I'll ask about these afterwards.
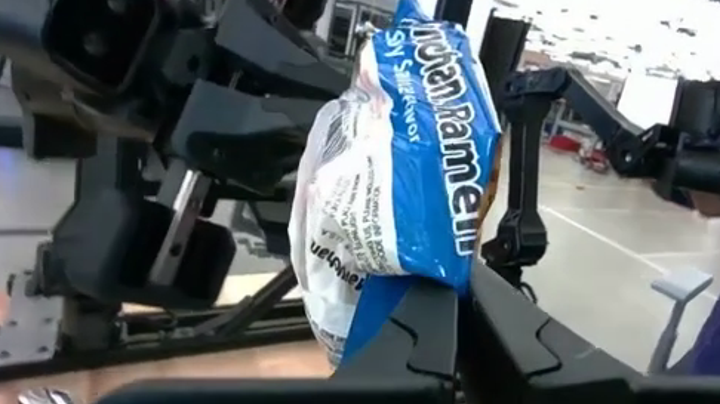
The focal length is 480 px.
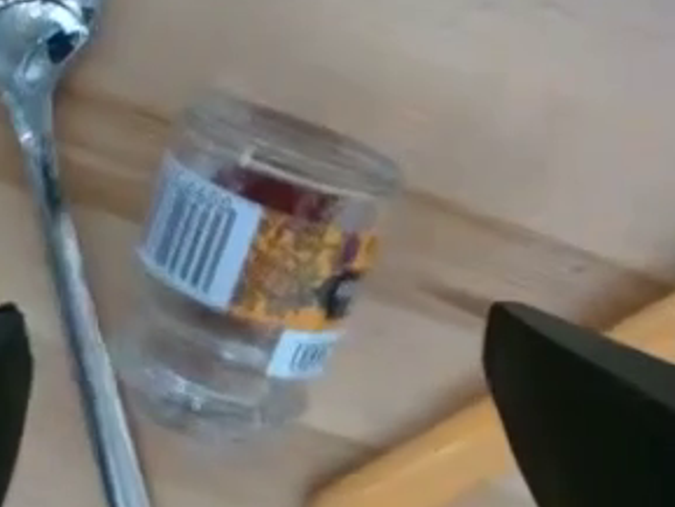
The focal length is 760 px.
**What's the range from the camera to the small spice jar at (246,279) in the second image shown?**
about 12.1 cm

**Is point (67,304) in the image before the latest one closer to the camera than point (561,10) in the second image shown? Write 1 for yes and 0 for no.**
0

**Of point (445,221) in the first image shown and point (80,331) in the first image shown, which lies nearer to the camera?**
point (445,221) in the first image shown

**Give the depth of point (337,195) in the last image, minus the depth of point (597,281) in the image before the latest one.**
-291.7 cm

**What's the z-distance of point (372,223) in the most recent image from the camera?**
about 12.8 cm

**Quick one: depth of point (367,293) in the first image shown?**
about 9.6 cm

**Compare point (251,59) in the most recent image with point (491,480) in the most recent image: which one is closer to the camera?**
point (251,59) in the most recent image

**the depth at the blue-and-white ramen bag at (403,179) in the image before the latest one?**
about 9.5 cm

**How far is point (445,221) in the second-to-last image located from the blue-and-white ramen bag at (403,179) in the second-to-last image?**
about 1.2 cm

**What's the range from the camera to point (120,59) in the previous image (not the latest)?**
about 19.1 cm

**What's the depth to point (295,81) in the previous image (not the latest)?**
about 18.1 cm

